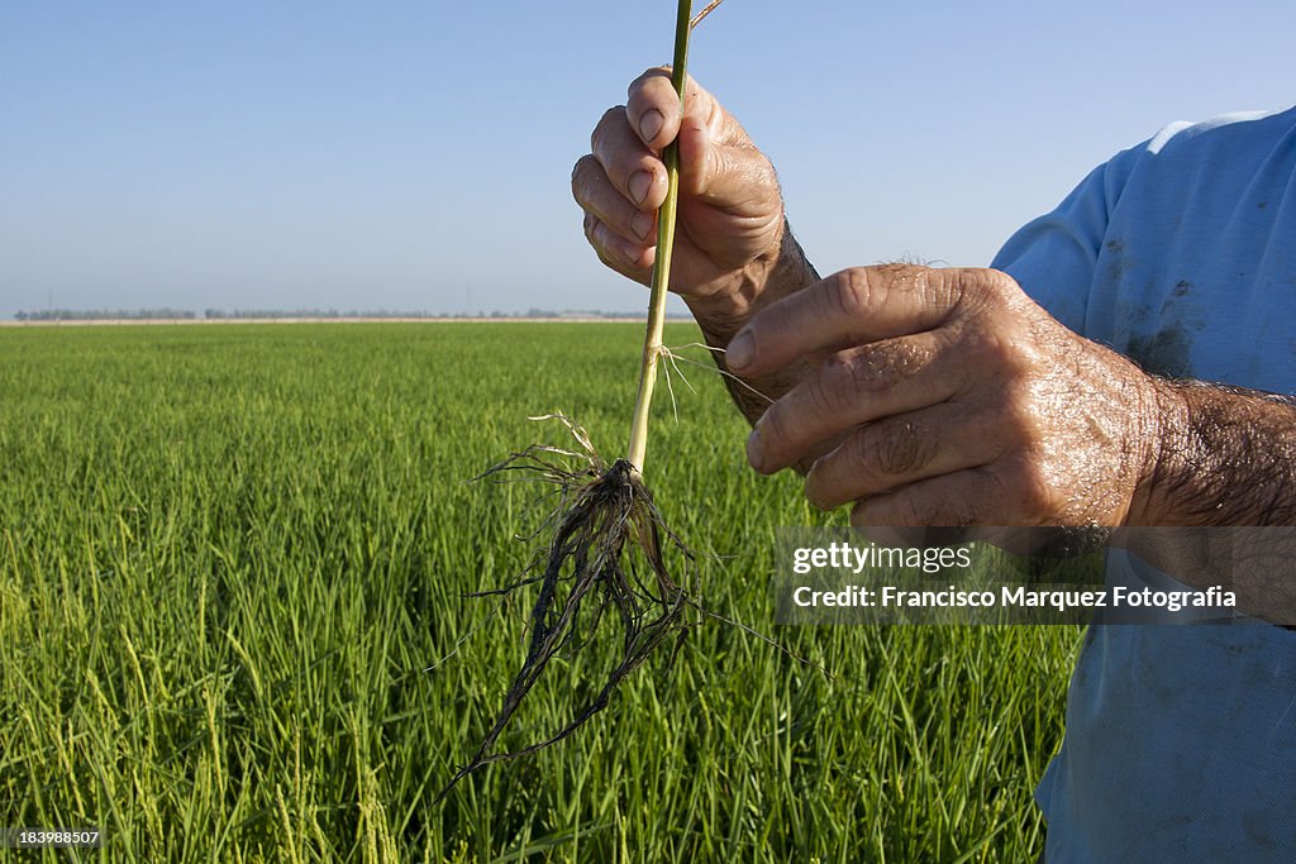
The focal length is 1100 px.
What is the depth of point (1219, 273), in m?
0.432
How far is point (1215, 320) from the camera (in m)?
0.426
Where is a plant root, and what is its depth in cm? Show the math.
Position in the image: (591, 578)
Endpoints: (547, 746), (623, 459)
Size in pixels = sqrt((623 - 547)**2 + (746 - 459)**2) = 297 px
Physical size ~ 11.0 cm
Distance from the camera = focal length * physical size / size in pixels = 1100 * 11.0 / 297 = 40.7 cm
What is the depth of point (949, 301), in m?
0.311
